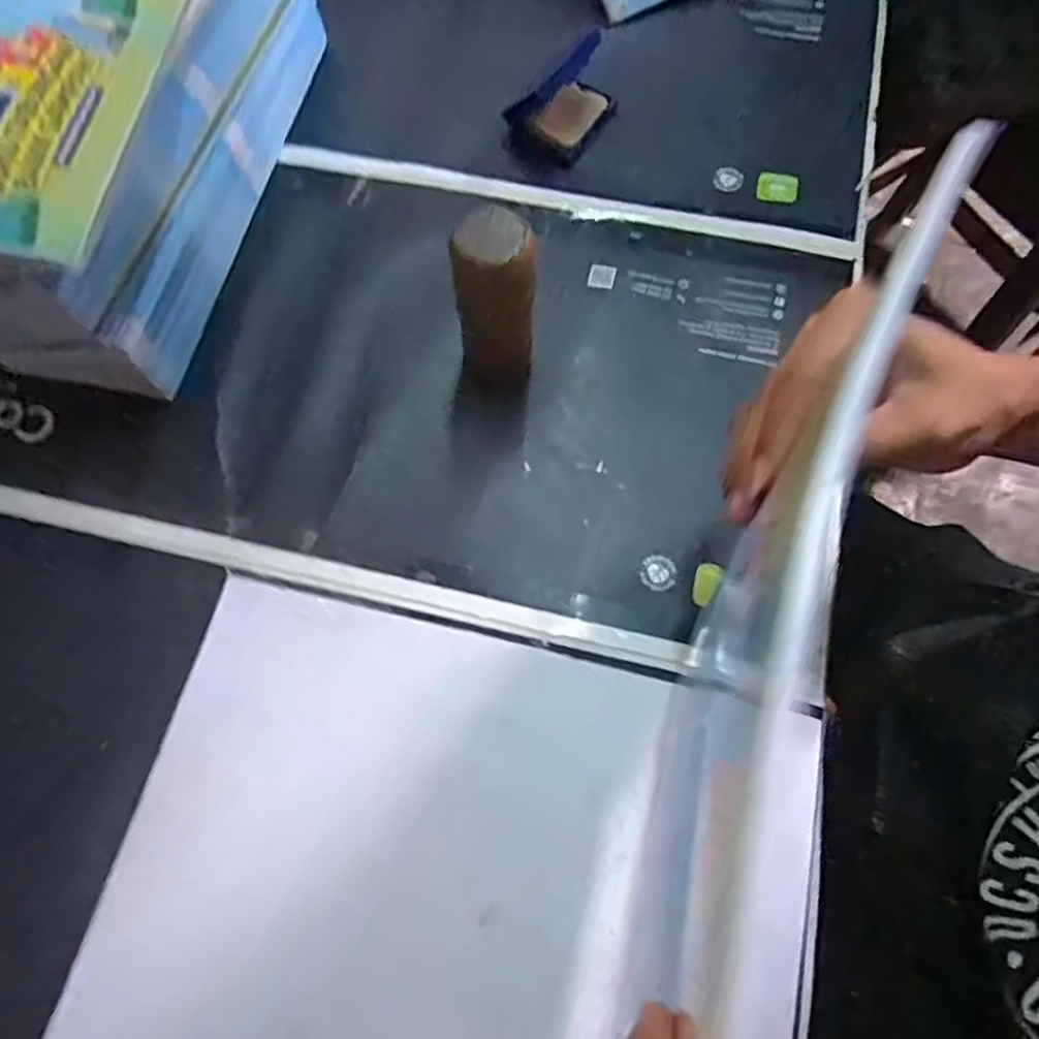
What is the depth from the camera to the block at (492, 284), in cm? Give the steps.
Opposite edges: (492, 203), (492, 385)
Physical size parallel to the image plane ≈ 9.8 cm
Apparent size = 385 - 203 = 182 px
Focal length ≈ 720 px
Distance = focal length · physical size / apparent size = 720 · 9.8 / 182 = 38.8 cm
